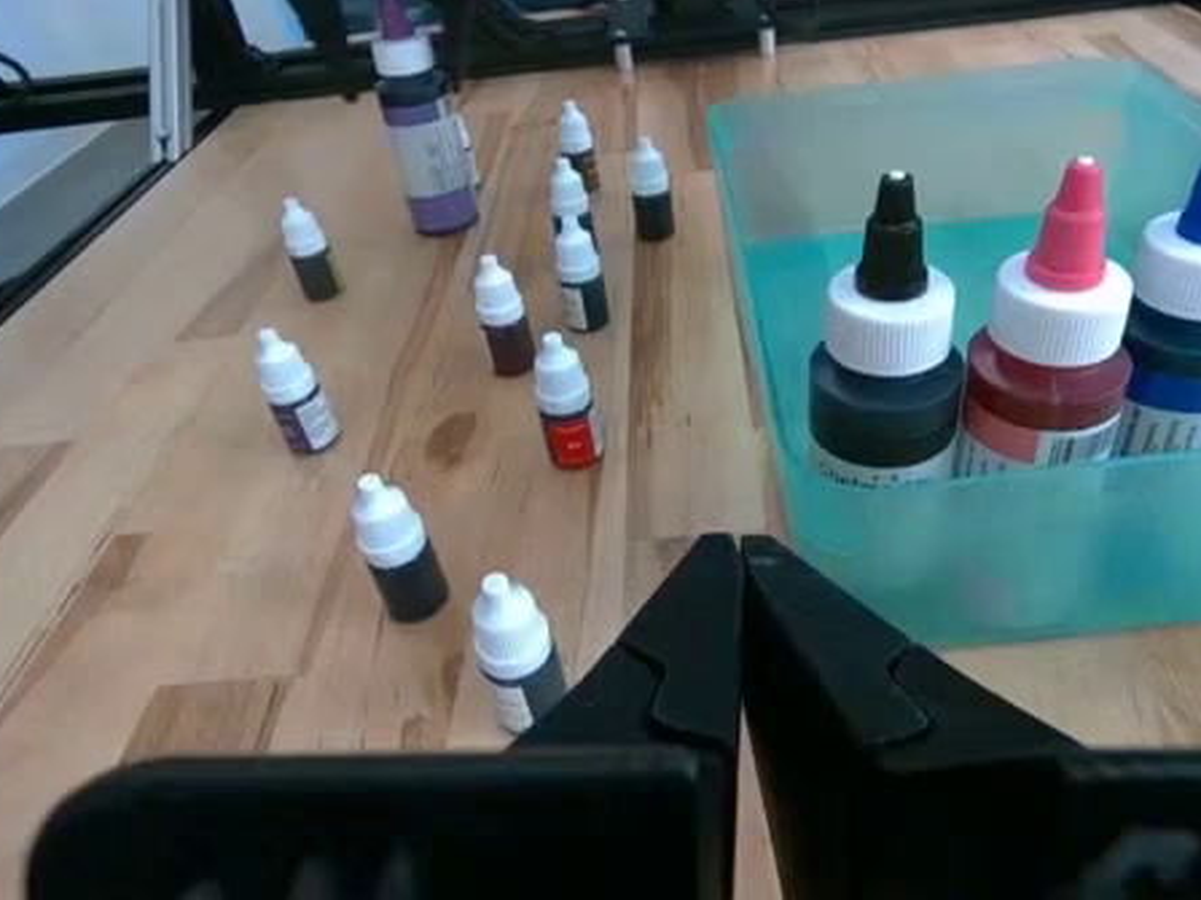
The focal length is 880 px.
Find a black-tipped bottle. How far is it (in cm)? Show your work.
Location: (882, 364)
Edge pixels: (826, 330), (949, 330)
Span in pixels = 949 - 826 = 123 px
Real span ~ 2.6 cm
Distance from the camera = focal length * real span / span in pixels = 880 * 2.6 / 123 = 18.6 cm
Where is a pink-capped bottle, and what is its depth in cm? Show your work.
Location: (1051, 364)
Edge pixels: (1038, 466), (1068, 166)
Span in pixels = sqrt((1068 - 1038)**2 + (466 - 166)**2) = 301 px
Real span ~ 6.4 cm
Distance from the camera = focal length * real span / span in pixels = 880 * 6.4 / 301 = 18.7 cm
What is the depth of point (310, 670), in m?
0.243
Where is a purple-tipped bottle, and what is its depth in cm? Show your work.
Location: (428, 138)
Edge pixels: (386, 115), (450, 97)
Span in pixels = sqrt((450 - 386)**2 + (115 - 97)**2) = 66 px
Real span ~ 3.2 cm
Distance from the camera = focal length * real span / span in pixels = 880 * 3.2 / 66 = 42.7 cm
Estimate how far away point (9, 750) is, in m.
0.232
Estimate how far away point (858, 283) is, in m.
0.188
